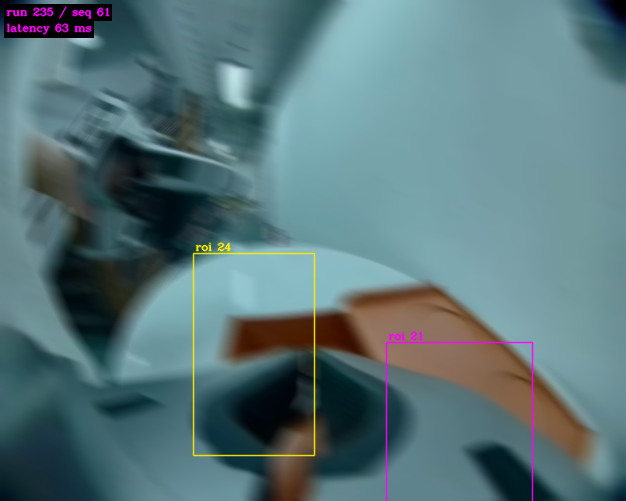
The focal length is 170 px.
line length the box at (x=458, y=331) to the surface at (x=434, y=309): 3.8 cm
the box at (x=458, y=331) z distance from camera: 13.0 cm
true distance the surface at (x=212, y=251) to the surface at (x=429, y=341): 241.8 cm
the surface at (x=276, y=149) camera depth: 203.6 cm
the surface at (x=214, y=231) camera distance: 281.1 cm
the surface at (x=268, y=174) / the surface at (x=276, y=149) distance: 50.1 cm
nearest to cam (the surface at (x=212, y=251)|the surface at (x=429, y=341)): the surface at (x=429, y=341)
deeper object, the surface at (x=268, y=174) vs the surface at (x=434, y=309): the surface at (x=268, y=174)
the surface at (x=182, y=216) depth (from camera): 14.8 cm
